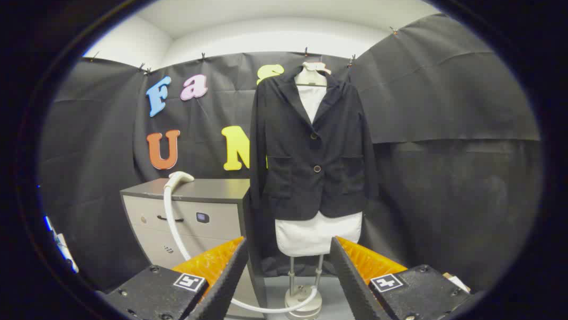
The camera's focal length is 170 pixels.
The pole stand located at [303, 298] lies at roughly 0.678 m from the camera.
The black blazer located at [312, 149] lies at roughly 0.571 m from the camera.
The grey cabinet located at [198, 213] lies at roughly 0.457 m from the camera.
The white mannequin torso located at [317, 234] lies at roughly 0.535 m from the camera.
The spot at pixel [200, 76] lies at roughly 1.007 m from the camera.
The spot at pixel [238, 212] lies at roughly 0.466 m from the camera.
